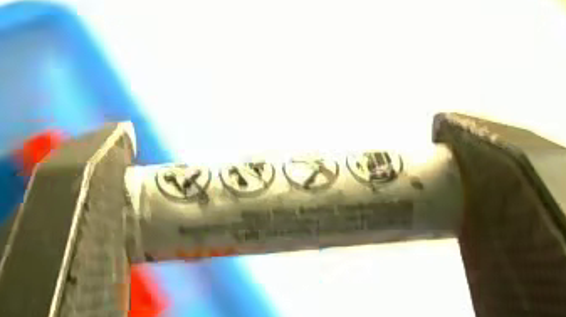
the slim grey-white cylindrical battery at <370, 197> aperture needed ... 1.2cm.
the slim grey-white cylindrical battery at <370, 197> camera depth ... 9.0cm.
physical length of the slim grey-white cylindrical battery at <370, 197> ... 4.5cm.
